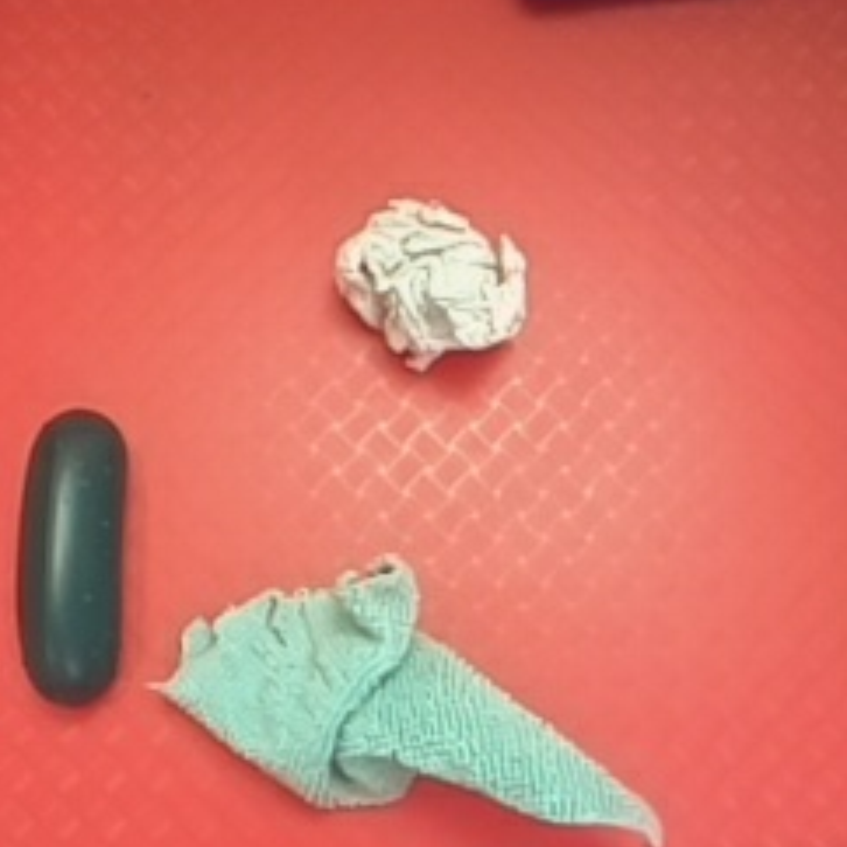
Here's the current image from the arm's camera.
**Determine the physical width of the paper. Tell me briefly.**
Around 0.047 meters across.

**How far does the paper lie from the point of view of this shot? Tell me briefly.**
I'd say 0.286 meters.

